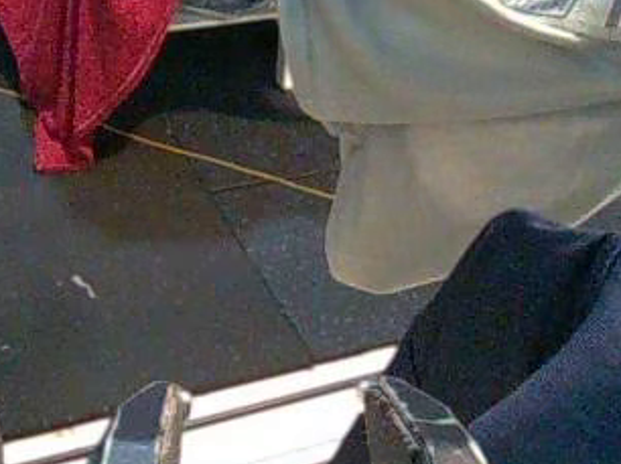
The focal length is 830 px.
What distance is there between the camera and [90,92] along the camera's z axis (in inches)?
58.37

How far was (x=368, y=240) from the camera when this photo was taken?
1.779 ft

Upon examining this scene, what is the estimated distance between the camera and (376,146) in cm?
50.5

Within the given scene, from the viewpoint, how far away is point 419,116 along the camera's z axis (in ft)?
1.532

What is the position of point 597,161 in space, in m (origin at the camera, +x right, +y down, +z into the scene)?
(0.153, -0.037, 0.458)

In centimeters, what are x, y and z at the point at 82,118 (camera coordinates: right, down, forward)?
(-42.3, -21.0, 150.1)

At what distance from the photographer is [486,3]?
415mm

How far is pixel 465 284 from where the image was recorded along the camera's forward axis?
0.412 metres

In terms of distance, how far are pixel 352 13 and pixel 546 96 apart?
110 millimetres

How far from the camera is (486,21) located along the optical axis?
423mm

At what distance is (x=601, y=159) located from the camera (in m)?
0.456

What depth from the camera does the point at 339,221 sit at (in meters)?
0.555

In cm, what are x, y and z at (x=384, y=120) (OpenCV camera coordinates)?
(4.2, -6.3, 47.7)

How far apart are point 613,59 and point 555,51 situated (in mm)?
27

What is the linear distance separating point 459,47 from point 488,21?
20 millimetres
